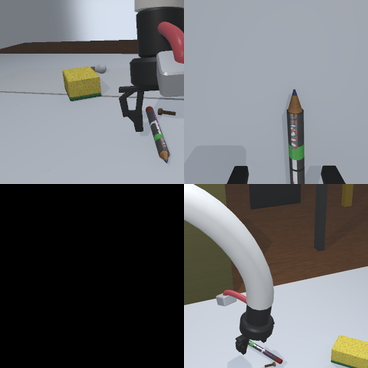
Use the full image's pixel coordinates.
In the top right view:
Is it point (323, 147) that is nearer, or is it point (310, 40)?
point (310, 40)

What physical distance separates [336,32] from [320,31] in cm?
1.1

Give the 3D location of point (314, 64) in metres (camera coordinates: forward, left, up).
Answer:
(0.097, -0.026, 0.019)

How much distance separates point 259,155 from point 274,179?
0.092ft

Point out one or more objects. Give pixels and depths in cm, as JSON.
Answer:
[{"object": "marker", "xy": [296, 140], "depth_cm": 10.1}]

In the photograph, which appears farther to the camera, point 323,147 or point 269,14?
point 323,147

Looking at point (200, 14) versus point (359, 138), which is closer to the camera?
point (200, 14)

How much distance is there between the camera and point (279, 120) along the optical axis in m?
0.110

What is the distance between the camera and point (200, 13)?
0.089 meters

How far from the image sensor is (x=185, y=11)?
0.089m

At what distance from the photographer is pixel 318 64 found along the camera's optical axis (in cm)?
9.7

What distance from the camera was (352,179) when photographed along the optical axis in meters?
0.126

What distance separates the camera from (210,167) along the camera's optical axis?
125mm

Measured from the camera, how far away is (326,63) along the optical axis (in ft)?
0.317

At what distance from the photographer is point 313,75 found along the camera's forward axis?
0.326 ft

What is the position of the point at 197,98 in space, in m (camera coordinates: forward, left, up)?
(0.106, 0.058, -0.005)

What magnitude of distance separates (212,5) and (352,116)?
0.122 metres

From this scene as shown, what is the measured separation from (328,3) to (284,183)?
0.473ft
